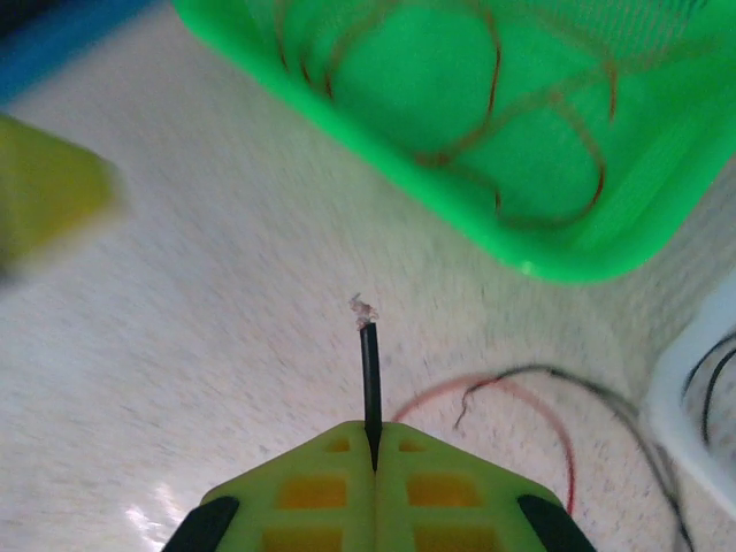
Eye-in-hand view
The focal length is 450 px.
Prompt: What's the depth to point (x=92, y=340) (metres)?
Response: 0.335

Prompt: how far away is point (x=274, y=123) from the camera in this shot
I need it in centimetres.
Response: 38.4

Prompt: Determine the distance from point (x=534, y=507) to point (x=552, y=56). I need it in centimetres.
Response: 41.2

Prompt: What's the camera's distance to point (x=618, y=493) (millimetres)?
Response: 286

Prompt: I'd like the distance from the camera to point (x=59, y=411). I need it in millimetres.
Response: 320

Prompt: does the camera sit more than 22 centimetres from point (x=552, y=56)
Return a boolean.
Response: true

